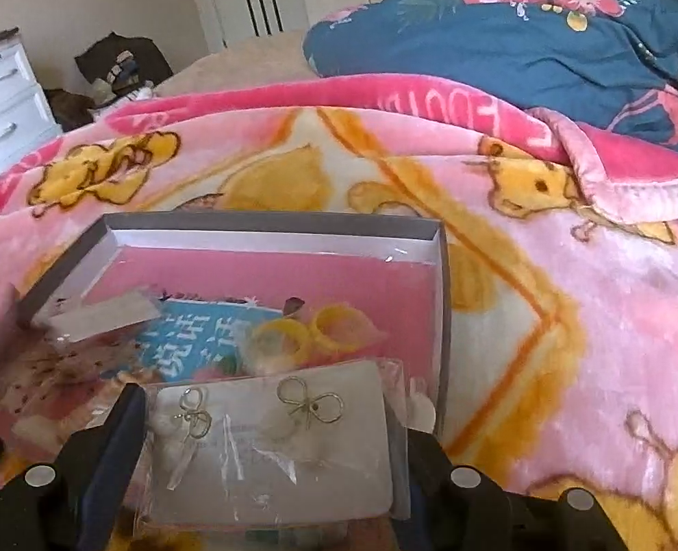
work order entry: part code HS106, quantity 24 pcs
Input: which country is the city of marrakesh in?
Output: morocco
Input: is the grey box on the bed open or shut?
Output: it's open
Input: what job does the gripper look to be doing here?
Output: it seems to be moving a small packet of jewellery into or out of a box.
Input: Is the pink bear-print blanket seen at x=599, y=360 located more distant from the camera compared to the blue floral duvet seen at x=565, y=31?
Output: no
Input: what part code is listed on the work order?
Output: HS106
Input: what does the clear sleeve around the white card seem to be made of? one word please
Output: plastic
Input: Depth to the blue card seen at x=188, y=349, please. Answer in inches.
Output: approximately 10.2 inches
